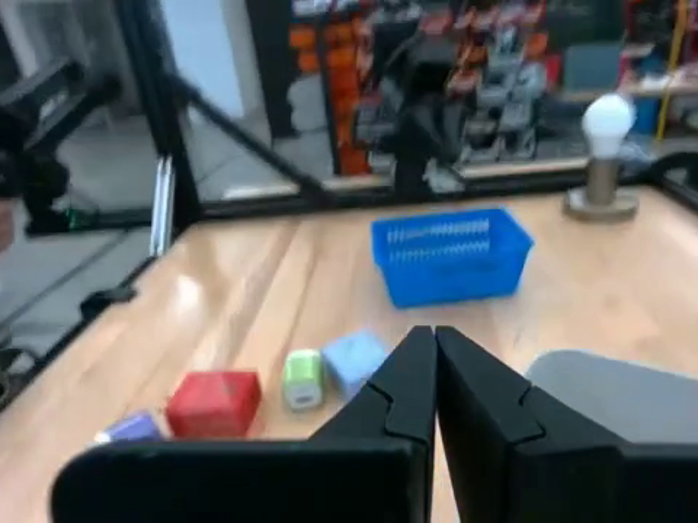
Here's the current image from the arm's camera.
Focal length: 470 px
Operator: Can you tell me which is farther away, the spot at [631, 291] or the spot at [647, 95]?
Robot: The spot at [647, 95]
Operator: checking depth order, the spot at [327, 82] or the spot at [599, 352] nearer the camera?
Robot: The spot at [599, 352]
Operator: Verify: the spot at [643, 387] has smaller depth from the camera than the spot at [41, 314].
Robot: Yes
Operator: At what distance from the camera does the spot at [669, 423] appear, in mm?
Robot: 232 mm
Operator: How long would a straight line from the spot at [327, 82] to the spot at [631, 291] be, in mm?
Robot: 2240 mm
